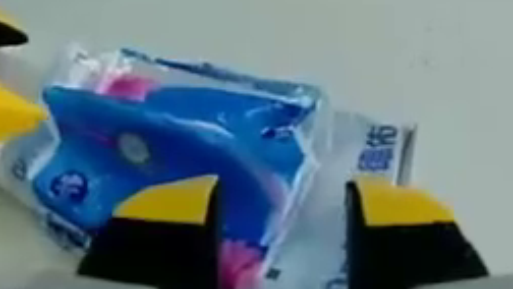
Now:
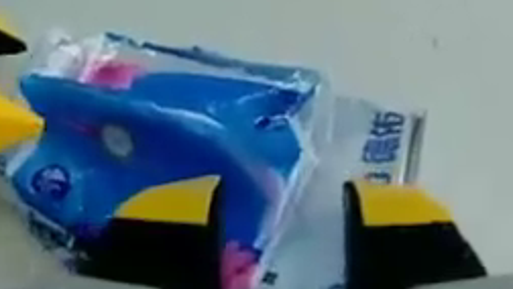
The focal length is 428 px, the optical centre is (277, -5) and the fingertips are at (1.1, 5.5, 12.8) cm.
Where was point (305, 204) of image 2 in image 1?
[308, 207]
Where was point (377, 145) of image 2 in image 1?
[372, 154]
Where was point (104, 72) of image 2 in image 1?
[120, 84]
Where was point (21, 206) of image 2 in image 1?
[40, 209]
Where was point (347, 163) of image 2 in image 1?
[345, 170]
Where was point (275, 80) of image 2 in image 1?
[279, 95]
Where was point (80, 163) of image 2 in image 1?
[97, 169]
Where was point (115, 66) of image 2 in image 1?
[130, 79]
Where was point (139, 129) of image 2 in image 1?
[155, 138]
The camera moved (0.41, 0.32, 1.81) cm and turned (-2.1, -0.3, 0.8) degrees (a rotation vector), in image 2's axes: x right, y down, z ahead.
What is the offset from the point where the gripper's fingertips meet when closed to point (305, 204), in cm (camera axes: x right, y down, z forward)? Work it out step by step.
Match in image 1: (308, 207)
Lens distortion: too large to triangulate
Depth by eye ≈ 16.1 cm
Right of the camera ≈ 1.2 cm
Down from the camera ≈ 8.6 cm
From the fingertips = (right, down, depth) − fingertips = (1.2, 8.6, 16.1) − (1.1, 5.5, 12.8) = (0.1, 3.1, 3.3) cm
If I closed now, would that point be between the fingertips? no
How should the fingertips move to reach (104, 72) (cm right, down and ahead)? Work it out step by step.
Match in image 1: (120, 84)
Lens distortion: noticeable, but triangulation still works here
Corrected for the turn = (120, 84) rotated by (2.1, 0.3, -0.8) degrees = (125, 70)
Disparity in x = 125 − 104 = 21 px
Pixels from centre = 125 − 277 = -152 px
Depth = (focal length × move right − pixels from centre × move ahead) ÷ disparity = (428 × 0.41 − (-152) × 1.81) ÷ 21 = (175.48 − (-275.12)) ÷ 21 = 450.6 ÷ 21 = 21.5 cm
Right of the camera ≈ -9.3 cm
Down from the camera ≈ 4.1 cm
From the fingertips = (right, down, depth) − fingertips = (-9.3, 4.1, 21.5) − (1.1, 5.5, 12.8) = (-10.4, -1.4, 8.7) cm
If I closed now, would that point be between the fingertips? no
